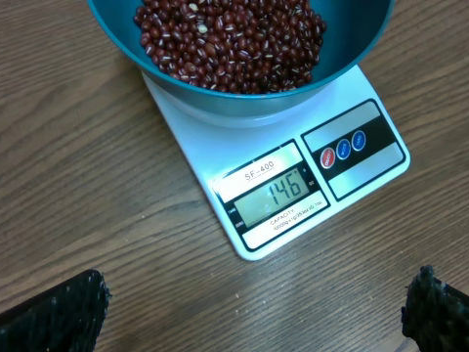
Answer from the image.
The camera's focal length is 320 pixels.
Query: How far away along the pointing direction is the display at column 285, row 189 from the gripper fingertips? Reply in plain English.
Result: Measured along the approach axis, the fingertips are short of the display at column 285, row 189 by 12.8 centimetres.
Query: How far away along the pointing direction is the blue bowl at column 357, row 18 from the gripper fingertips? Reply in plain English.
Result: Measured along the approach axis, the fingertips are short of the blue bowl by 15.7 centimetres.
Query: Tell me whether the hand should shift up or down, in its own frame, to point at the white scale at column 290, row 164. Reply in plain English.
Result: To aim directly at the white scale at column 290, row 164, the end effector must shift, in its own frame, down.
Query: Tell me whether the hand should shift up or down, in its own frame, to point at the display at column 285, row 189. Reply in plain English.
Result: To aim directly at the display at column 285, row 189, the end effector must shift, in its own frame, down.
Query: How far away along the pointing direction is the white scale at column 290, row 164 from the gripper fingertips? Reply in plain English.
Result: Measured along the approach axis, the fingertips are short of the white scale by 13.8 centimetres.
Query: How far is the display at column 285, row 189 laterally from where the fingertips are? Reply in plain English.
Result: Laterally, the display at column 285, row 189 lies away from the gripper tips by 1.7 centimetres to the right.
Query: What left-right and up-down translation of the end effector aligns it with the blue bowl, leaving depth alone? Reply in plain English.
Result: Aiming the tool tip at the blue bowl without moving forward requires 6.1 centimetres to the right and 7.5 centimetres up.
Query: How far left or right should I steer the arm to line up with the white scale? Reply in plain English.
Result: Centering the tool tip on the white scale calls for a sideways translation of 2.1 centimetres to the right.
